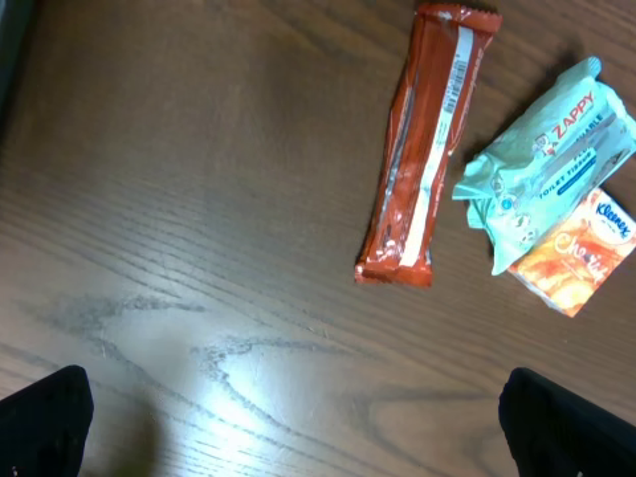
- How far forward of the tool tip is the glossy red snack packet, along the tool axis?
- 8.4 in
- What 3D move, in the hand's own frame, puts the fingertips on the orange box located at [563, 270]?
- Right by 6.8 in, down by 2.6 in, forward by 6.6 in
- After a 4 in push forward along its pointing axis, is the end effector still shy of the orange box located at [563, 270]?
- Yes
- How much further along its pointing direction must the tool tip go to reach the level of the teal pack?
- 7.2 in
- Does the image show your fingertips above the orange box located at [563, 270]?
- No
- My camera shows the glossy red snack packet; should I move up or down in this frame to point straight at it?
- Up
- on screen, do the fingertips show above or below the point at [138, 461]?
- Above
